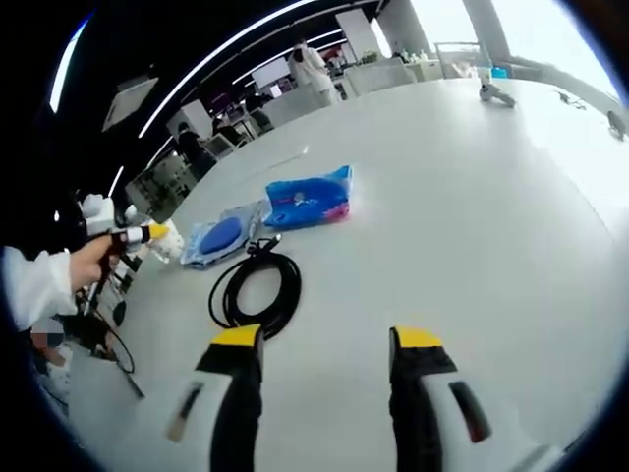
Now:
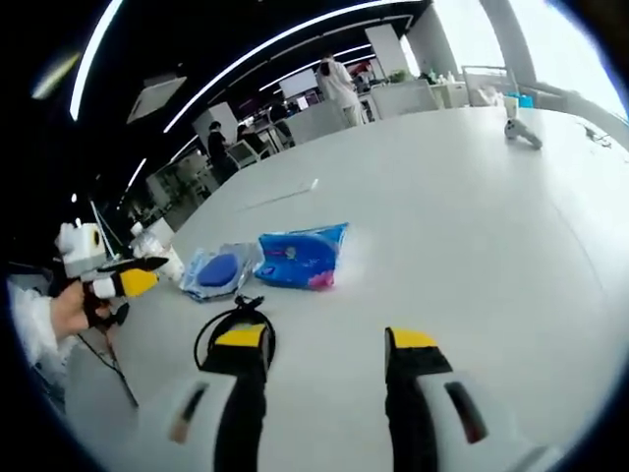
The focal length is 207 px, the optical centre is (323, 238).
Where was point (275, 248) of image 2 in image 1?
[283, 196]
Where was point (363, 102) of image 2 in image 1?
[336, 86]
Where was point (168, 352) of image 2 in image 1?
[175, 329]
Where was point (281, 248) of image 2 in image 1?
[289, 195]
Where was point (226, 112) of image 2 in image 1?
[199, 110]
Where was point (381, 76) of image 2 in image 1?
[353, 59]
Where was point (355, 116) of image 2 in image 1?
[329, 99]
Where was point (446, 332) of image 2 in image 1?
[463, 232]
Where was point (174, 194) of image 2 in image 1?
[154, 199]
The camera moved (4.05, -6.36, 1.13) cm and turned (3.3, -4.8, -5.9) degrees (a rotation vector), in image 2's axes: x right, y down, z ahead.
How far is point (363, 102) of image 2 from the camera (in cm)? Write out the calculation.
Match in image 1: (336, 86)
Lens distortion: too large to triangulate
Estimated depth ≈ 242.9 cm
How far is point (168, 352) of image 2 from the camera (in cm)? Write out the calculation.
Match in image 1: (175, 329)
Lens distortion: too large to triangulate
Estimated depth ≈ 24.0 cm
